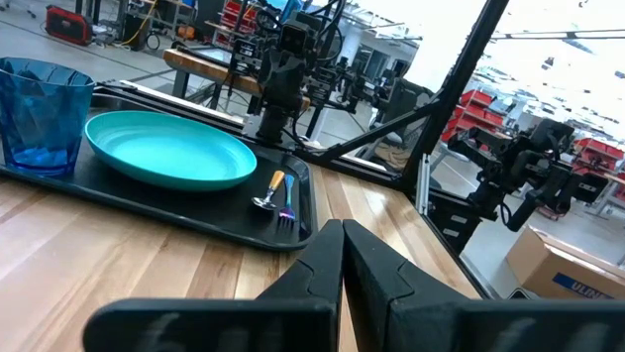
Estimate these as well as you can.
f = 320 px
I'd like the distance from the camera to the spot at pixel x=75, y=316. 24.5 cm
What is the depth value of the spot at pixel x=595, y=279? 236.2 cm
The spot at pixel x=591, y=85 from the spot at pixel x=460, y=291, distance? 532.4 cm
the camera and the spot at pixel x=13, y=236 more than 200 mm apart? Yep
